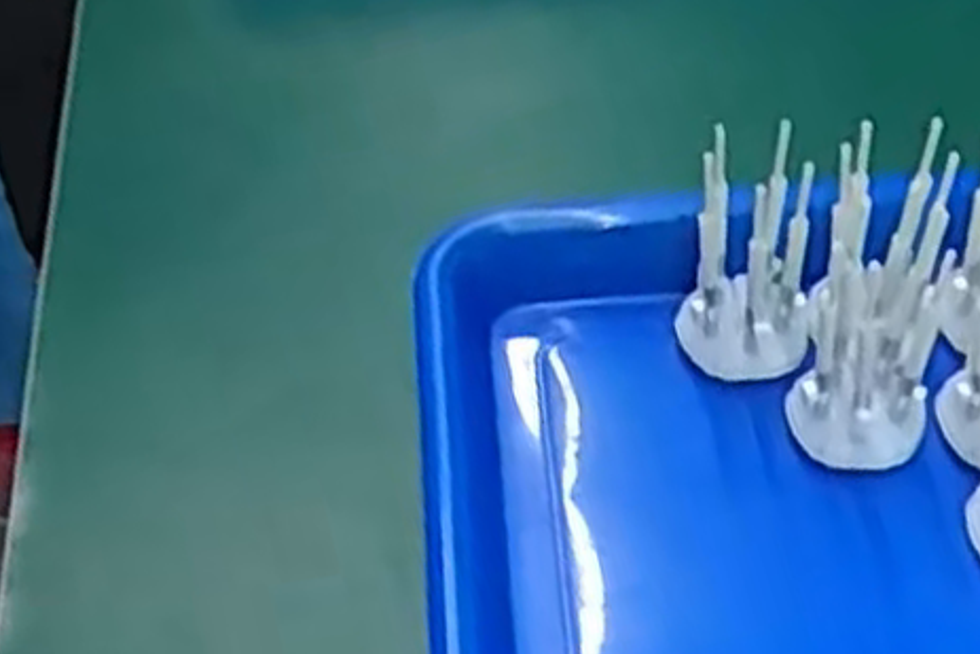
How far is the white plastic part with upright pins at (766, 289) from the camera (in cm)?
41.3
